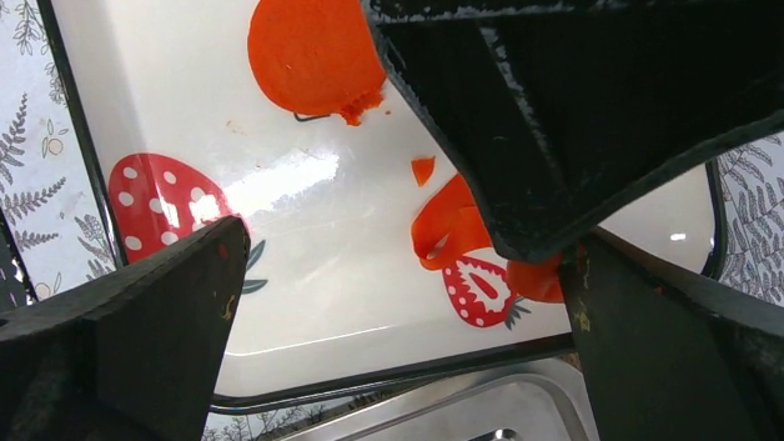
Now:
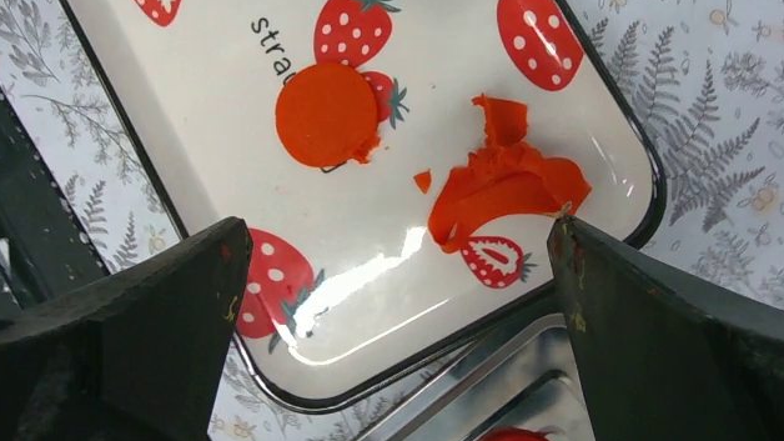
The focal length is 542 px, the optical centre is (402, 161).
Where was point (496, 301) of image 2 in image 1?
[468, 342]
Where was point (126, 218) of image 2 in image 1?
[17, 99]
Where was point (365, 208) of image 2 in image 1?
[337, 181]
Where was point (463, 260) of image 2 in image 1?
[443, 280]
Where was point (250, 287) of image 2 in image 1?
[164, 237]
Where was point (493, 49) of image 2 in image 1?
hidden
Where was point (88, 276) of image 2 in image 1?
out of view
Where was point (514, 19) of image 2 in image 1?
out of view
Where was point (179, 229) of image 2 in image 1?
[82, 141]
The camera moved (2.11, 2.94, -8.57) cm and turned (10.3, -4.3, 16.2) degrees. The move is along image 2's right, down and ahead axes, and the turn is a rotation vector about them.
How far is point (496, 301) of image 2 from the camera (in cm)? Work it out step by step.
Match in image 1: (468, 342)
Lens distortion: small
Corrected for the turn = (468, 342) rotated by (-10.3, 4.3, -16.2) degrees = (583, 426)
Shift in y = 426 − 301 = 125 px
Pixels from centre = 426 − 161 = 265 px
Depth = (focal length × move down − pixels from centre × move ahead) ÷ shift = (542 × 2.94 − 265 × (-8.57)) ÷ 125 = (1593.48 − (-2271.05)) ÷ 125 = 3864.53 ÷ 125 = 30.9 cm
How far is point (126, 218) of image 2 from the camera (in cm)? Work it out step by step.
Match in image 1: (17, 99)
Lens distortion: small
Corrected for the turn = (17, 99) rotated by (-10.3, 4.3, -16.2) degrees = (82, 297)
Shift in y = 297 − 218 = 79 px
Pixels from centre = 297 − 161 = 136 px
Depth = (focal length × move down − pixels from centre × move ahead) ÷ shift = (542 × 2.94 − 136 × (-8.57)) ÷ 79 = (1593.48 − (-1165.52)) ÷ 79 = 2759 ÷ 79 = 34.9 cm
